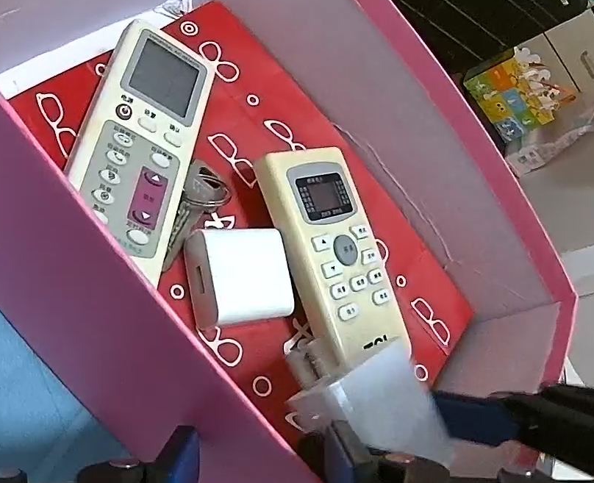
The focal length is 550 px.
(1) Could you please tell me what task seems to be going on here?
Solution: Moving a charger with a gripper
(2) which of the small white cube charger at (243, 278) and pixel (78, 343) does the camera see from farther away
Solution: Of the small white cube charger at (243, 278) and pixel (78, 343), the more distant from the viewpoint is the small white cube charger at (243, 278).
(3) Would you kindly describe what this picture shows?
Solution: A gripper holds a white adapter over a pink-edged box containing two remote controls, some keys and another white adapter on a red lining patterned with glasses.
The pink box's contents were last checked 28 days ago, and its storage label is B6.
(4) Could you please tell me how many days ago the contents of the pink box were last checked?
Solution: The contents of the pink box were last checked 28 days ago.
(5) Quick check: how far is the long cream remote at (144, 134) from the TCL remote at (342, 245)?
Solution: The distance separating the long cream remote at (144, 134) and the TCL remote at (342, 245) is roughly 10.1 centimetres.
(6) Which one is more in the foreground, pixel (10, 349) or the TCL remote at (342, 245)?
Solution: Of pixel (10, 349) and the TCL remote at (342, 245), the camera is closer to pixel (10, 349).
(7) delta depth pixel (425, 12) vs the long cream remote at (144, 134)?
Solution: With the long cream remote at (144, 134) set to zero depth, pixel (425, 12) sits at 117.8 centimetres.
